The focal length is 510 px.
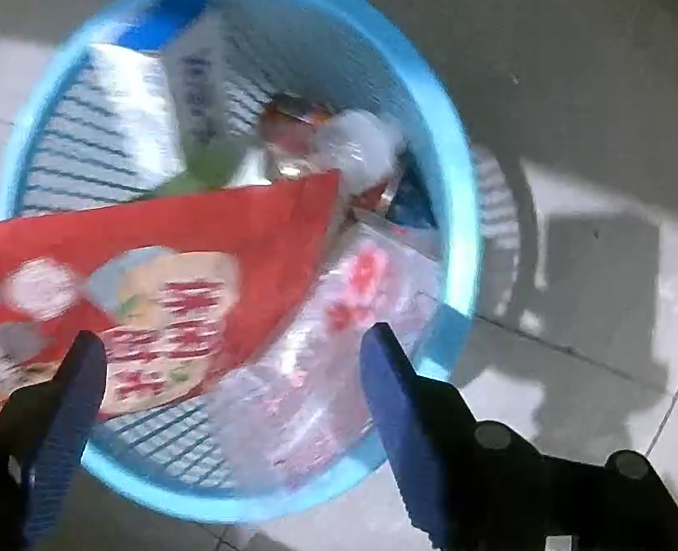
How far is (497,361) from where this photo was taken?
36.3 centimetres

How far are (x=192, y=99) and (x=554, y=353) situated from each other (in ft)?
0.98

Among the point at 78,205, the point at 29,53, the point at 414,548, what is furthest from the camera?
the point at 29,53

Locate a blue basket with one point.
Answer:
[434,129]

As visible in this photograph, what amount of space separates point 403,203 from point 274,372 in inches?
3.70

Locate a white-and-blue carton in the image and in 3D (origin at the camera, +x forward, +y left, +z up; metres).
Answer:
(185, 65), at (0.177, 0.057, 0.080)

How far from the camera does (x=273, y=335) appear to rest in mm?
220

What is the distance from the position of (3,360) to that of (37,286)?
0.04m

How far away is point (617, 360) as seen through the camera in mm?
331

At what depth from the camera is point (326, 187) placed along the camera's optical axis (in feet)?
0.61

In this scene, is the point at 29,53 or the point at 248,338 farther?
the point at 29,53

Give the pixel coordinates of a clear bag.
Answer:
(319, 369)

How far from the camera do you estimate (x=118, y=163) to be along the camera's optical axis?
28.1cm

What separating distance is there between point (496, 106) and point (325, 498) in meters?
0.29

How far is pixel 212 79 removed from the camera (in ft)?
0.64

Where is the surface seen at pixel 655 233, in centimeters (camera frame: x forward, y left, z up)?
(31.9, -23.2, 2.2)

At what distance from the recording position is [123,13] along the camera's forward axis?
188 millimetres

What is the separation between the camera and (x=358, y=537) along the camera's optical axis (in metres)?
0.40

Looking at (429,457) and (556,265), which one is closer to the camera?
(429,457)

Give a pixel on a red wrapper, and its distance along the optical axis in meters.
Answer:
(152, 270), 0.160 meters

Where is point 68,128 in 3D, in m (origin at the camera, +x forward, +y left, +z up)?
(0.240, 0.145, 0.078)
